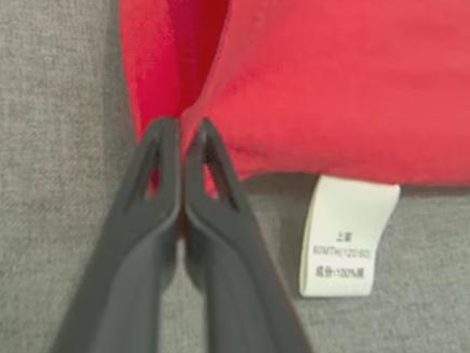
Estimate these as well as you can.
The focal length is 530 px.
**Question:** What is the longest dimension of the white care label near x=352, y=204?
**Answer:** 3.5 cm.

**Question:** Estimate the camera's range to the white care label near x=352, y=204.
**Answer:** 15.1 cm.

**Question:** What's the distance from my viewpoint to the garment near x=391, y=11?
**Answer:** 19.9 cm.

